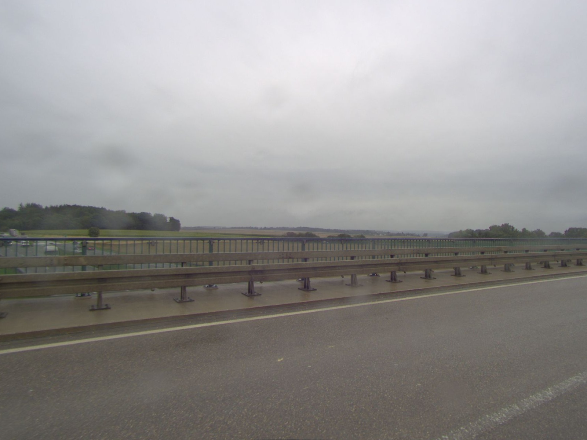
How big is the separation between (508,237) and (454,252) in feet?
16.5

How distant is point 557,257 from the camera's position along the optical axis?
14.2 metres

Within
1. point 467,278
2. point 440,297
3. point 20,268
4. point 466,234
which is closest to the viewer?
point 20,268

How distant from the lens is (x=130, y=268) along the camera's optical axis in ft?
18.8

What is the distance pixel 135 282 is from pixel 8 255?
174cm

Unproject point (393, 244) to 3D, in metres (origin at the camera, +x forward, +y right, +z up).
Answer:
(10.49, 2.91, -0.69)

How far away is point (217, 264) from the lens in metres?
7.65

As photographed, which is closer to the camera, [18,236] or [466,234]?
[18,236]

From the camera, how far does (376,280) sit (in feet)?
28.8

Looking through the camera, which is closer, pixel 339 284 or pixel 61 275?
pixel 61 275

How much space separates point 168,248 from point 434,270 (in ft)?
25.3

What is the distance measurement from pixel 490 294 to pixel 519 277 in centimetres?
353

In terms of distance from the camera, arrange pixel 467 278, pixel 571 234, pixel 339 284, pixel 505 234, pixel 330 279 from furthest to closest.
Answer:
pixel 571 234 → pixel 505 234 → pixel 467 278 → pixel 330 279 → pixel 339 284

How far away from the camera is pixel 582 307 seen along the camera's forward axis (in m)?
6.72

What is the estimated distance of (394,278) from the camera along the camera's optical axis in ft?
29.8

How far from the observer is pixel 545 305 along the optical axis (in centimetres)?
671

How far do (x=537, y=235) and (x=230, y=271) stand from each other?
14.0 metres

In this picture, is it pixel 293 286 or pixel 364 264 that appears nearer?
pixel 293 286

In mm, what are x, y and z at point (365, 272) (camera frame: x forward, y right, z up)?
(10003, 1994, -1389)

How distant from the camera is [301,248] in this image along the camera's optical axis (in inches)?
305

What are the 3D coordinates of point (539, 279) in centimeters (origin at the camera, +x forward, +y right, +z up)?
(993, 674, -157)

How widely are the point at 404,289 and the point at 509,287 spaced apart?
8.46 feet

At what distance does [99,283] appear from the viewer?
5555 mm
